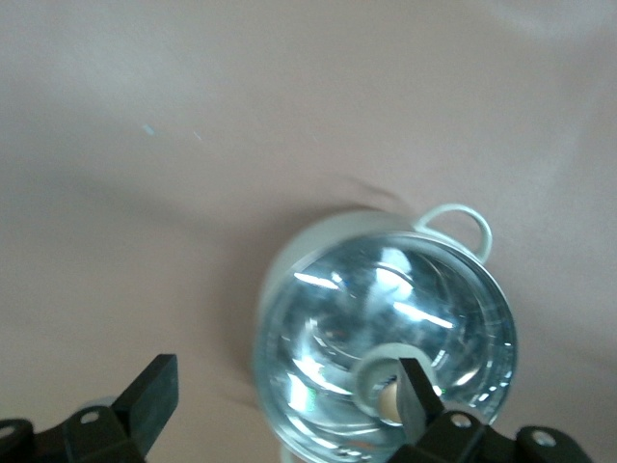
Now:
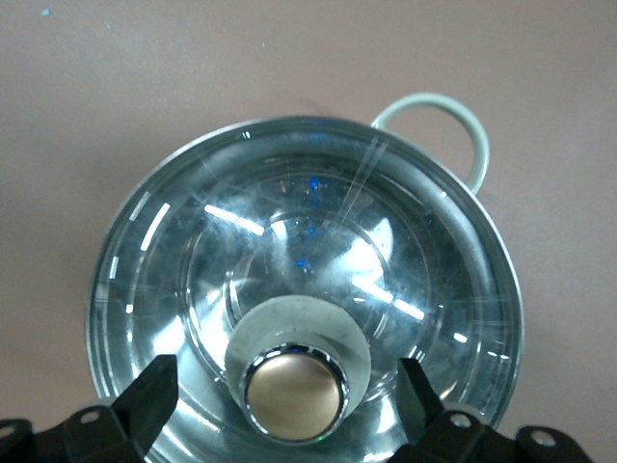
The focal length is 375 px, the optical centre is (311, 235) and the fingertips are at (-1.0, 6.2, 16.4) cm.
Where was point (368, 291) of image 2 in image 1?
[410, 314]
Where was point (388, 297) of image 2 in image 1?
[424, 315]
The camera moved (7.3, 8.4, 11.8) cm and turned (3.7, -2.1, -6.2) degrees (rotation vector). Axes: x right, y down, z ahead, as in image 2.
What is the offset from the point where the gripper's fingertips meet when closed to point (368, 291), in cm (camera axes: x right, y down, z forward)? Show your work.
Same point in image 1: (410, 314)
Lens distortion: small
Without the rotation = (410, 314) rotated by (-3.7, 2.1, 6.2) degrees = (416, 352)
Parallax in y = 352 − 291 = 61 px
Pixels from centre = 352 − 235 = 117 px
Depth = (focal length × move down − pixels from centre × move ahead) ÷ parallax = (375 × 8.4 − 117 × 11.8) ÷ 61 = (3150 − 1380.6) ÷ 61 = 1769.4 ÷ 61 = 29.0 cm
Right of the camera = (x − centre x) × depth ÷ focal length = (368 − 311) × 29.0 ÷ 375 = 4.4 cm
Down from the camera = (y − centre y) × depth ÷ focal length = (291 − 235) × 29.0 ÷ 375 = 4.3 cm
Offset = (right, down, depth) − fingertips = (4.4, 4.3, 29.0) − (-1.0, 6.2, 16.4) = (5.4, -1.9, 12.6) cm
If I closed now, would that point be between the fingertips? no
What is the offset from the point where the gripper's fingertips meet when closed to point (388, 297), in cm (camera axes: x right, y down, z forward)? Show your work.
Same point in image 1: (424, 315)
Lens distortion: small
Without the rotation = (424, 315) rotated by (-3.7, 2.1, 6.2) degrees = (430, 355)
Parallax in y = 355 − 297 = 58 px
Pixels from centre = 355 − 235 = 120 px
Depth = (focal length × move down − pixels from centre × move ahead) ÷ parallax = (375 × 8.4 − 120 × 11.8) ÷ 58 = (3150 − 1416) ÷ 58 = 1734 ÷ 58 = 29.9 cm
Right of the camera = (x − centre x) × depth ÷ focal length = (388 − 311) × 29.9 ÷ 375 = 6.1 cm
Down from the camera = (y − centre y) × depth ÷ focal length = (297 − 235) × 29.9 ÷ 375 = 4.9 cm
Offset = (right, down, depth) − fingertips = (6.1, 4.9, 29.9) − (-1.0, 6.2, 16.4) = (7.1, -1.3, 13.5) cm
If I closed now, would that point be between the fingertips? no
